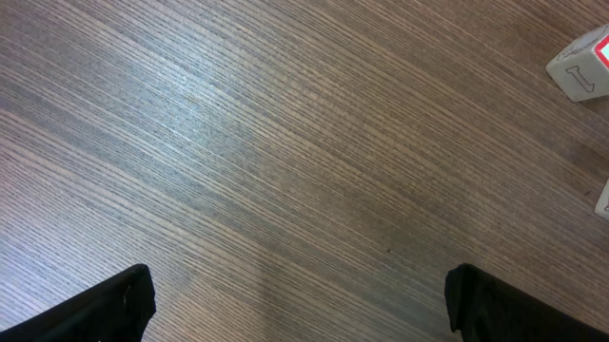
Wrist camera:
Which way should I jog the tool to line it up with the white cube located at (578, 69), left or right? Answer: right
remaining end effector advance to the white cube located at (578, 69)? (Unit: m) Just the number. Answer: 0.114
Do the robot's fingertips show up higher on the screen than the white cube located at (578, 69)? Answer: no
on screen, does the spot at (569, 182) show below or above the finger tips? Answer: above
